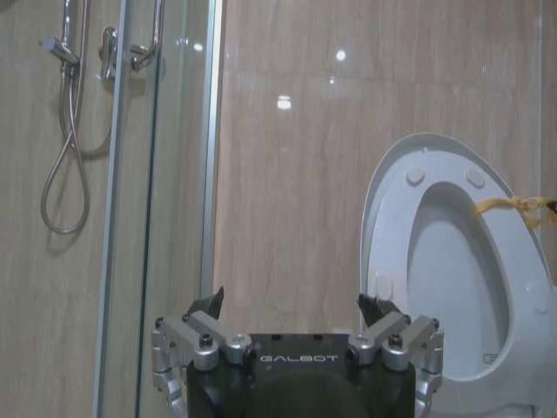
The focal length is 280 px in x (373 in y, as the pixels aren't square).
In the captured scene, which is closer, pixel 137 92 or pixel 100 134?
pixel 137 92

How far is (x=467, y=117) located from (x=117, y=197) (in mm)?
1015

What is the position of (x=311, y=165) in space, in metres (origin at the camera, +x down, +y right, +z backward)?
(-0.115, 0.104, -0.906)

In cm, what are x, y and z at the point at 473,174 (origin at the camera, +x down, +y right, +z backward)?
(-6.4, 43.6, -62.0)

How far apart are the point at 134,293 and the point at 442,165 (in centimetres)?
66.9

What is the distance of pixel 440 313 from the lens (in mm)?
609

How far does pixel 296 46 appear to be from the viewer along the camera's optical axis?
0.953 metres

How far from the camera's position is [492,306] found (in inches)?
22.93

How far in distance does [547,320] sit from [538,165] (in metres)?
0.557

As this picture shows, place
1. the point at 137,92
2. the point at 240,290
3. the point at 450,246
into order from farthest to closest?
the point at 240,290 > the point at 450,246 > the point at 137,92

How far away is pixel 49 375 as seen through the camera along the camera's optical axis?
858 mm

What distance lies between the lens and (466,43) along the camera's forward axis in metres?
0.935

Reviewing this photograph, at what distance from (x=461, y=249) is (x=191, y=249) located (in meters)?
0.679

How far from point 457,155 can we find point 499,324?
0.287 meters

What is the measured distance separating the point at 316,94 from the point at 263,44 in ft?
0.730

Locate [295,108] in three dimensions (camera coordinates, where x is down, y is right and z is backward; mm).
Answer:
(-259, 56, -933)

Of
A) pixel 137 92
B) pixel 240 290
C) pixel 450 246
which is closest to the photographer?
pixel 137 92

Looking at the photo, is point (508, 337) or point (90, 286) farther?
point (90, 286)

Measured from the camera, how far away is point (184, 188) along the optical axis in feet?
2.422

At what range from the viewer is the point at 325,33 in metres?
0.952

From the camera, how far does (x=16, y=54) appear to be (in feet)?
3.141

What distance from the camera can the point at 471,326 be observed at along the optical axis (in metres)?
0.598

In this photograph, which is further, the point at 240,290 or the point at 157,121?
the point at 240,290
